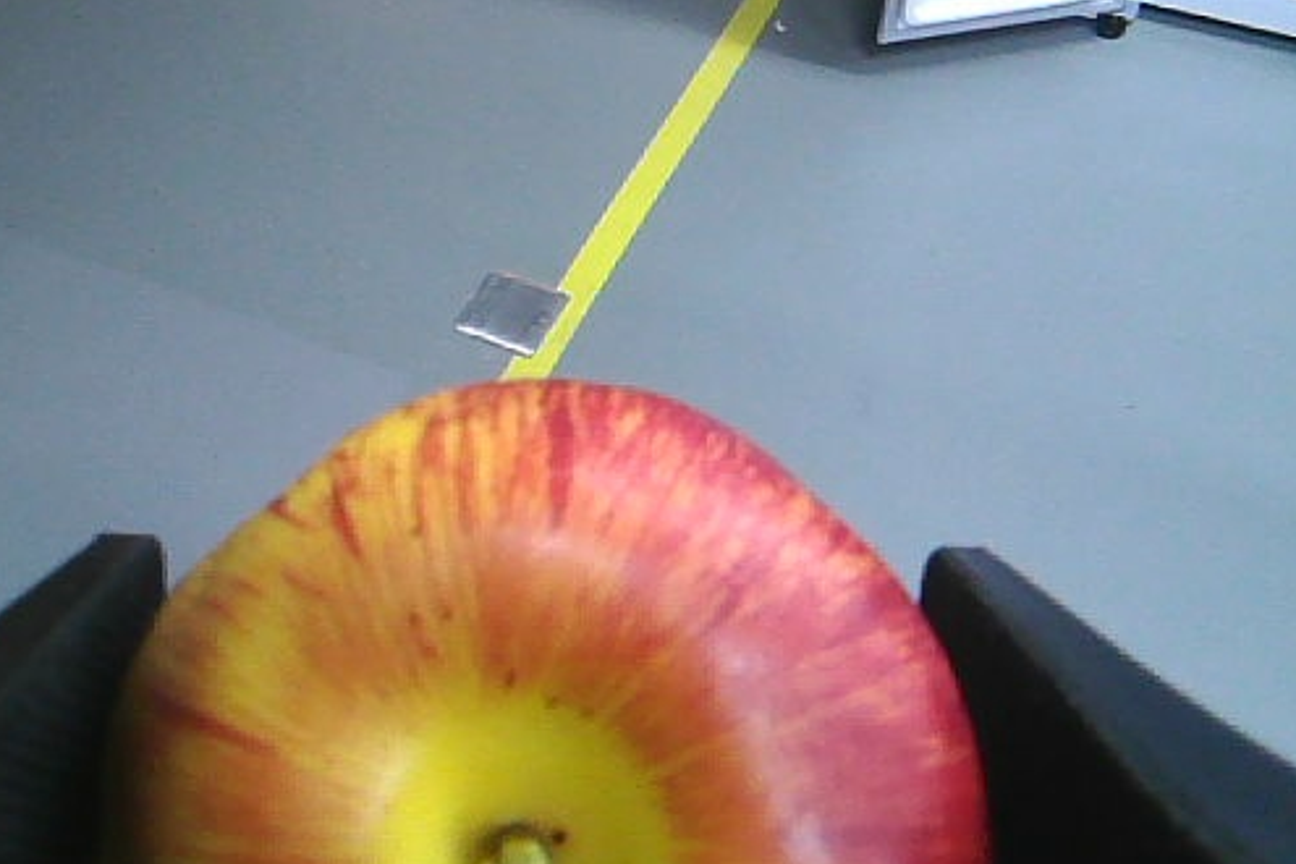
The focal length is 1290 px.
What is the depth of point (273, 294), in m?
1.698
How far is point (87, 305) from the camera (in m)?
1.699
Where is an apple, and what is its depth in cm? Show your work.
Location: (543, 695)
Endpoints: (126, 682), (954, 682)
Size in the image = 954 − 126 = 828 px
Actual size ≈ 6.6 cm
Distance = focal length × actual size ÷ size in the image = 1290 × 6.6 ÷ 828 = 10.3 cm
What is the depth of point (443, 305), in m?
1.670
